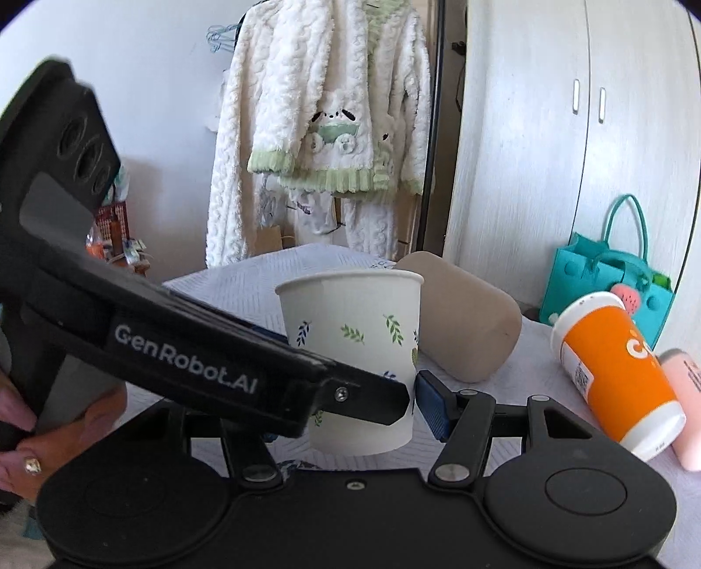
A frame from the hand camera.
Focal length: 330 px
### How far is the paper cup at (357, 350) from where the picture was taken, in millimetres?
117 mm

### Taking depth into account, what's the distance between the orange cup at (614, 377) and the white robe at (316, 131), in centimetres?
68.7 cm

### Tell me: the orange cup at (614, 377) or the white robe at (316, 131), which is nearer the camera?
the orange cup

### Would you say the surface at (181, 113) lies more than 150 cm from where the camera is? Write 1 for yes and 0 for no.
0

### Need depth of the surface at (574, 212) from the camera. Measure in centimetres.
65.6 cm

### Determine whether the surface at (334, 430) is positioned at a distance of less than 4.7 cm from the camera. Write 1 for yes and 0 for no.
0

